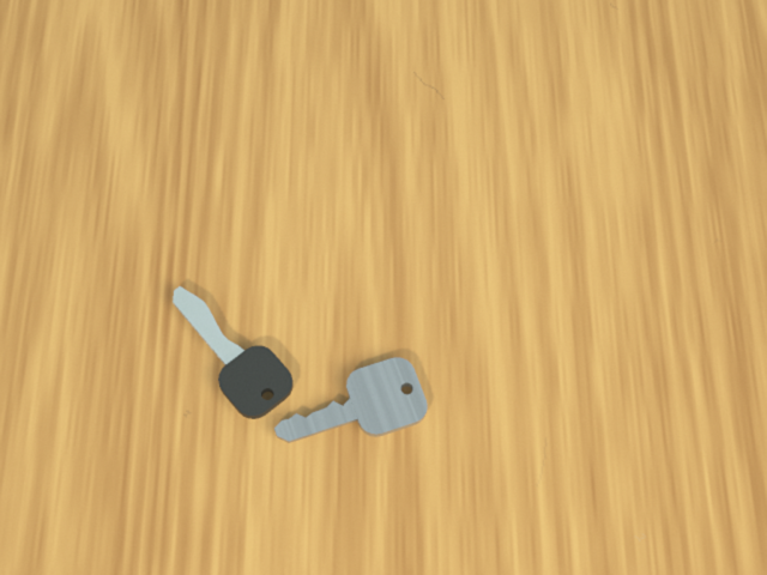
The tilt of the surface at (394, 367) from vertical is 90 degrees.
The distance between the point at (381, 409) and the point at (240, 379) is 4.6 cm.
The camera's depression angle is 66 degrees.
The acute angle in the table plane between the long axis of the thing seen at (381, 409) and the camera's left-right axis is 20 degrees.
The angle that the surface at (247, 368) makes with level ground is 0 degrees.
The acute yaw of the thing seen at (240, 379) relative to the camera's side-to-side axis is 49 degrees.
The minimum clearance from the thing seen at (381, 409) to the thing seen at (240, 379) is 0.5 cm.
